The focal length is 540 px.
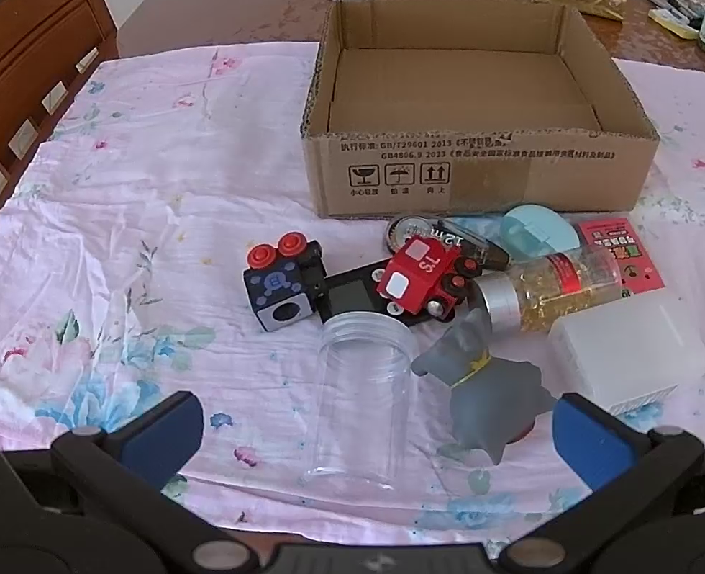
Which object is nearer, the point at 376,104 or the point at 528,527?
the point at 528,527

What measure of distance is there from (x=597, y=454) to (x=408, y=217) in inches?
11.23

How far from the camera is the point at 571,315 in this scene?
29.1 cm

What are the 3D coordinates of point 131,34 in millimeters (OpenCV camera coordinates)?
(-307, -341, 630)

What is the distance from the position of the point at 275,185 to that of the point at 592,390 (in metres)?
0.281

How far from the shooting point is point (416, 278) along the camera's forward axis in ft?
1.013

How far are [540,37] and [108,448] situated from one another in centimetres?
56.1

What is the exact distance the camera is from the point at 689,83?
0.505 m

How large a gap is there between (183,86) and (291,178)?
20.4cm

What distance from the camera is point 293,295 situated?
0.321m

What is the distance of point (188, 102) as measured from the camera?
49.6cm

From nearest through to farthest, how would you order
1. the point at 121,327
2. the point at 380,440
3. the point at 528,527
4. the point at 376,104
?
the point at 528,527 → the point at 380,440 → the point at 121,327 → the point at 376,104

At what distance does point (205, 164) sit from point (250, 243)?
0.099 m

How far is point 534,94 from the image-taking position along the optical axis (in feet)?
1.539

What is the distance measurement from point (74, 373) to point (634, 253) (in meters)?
0.399

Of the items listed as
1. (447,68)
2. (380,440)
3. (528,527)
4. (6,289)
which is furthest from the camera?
(447,68)

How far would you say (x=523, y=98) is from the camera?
46.6 centimetres

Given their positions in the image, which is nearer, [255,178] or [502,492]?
[502,492]

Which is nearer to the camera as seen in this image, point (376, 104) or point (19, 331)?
point (19, 331)

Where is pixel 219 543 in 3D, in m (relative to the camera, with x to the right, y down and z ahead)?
(-0.018, 0.034, 0.064)

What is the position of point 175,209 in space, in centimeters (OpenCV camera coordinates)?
(-14.0, -6.0, 40.4)

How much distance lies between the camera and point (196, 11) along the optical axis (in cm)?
65.1

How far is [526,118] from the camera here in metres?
0.432
